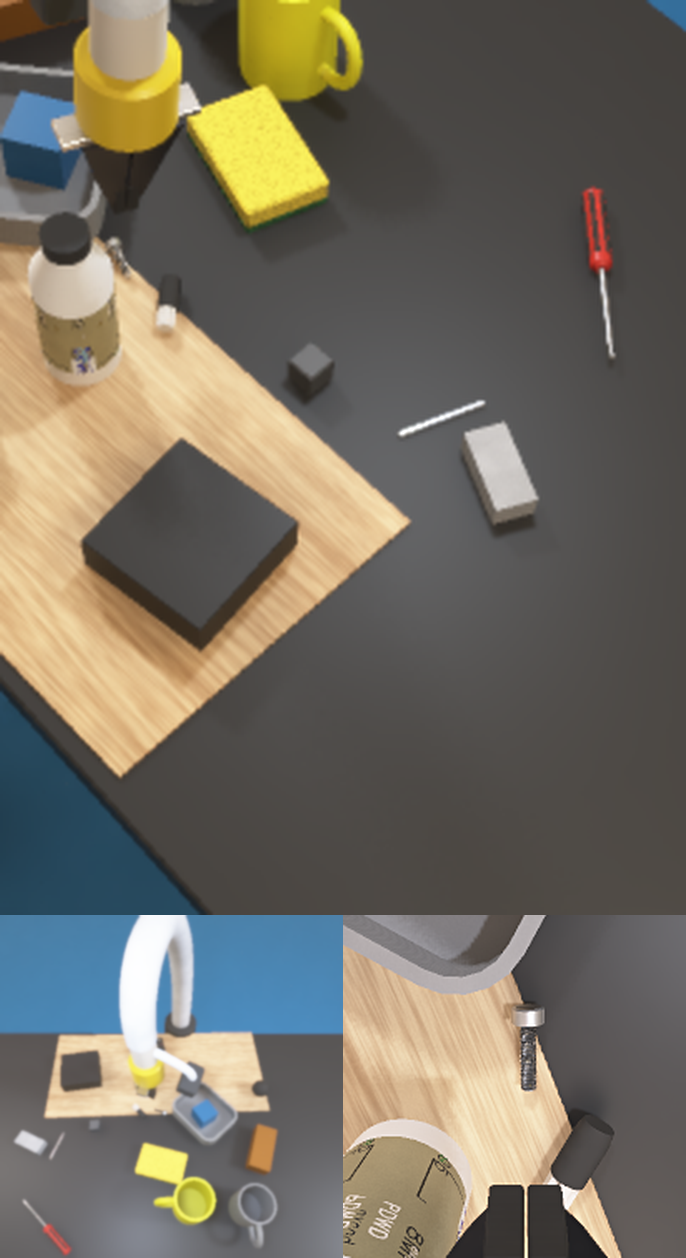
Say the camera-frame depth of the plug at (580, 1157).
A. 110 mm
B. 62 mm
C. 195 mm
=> C
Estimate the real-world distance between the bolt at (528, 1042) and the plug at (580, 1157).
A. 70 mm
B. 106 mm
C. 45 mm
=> C
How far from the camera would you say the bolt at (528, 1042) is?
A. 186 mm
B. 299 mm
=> A
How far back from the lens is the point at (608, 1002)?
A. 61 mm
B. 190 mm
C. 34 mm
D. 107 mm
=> B
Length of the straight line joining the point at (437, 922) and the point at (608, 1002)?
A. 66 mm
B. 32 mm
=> A
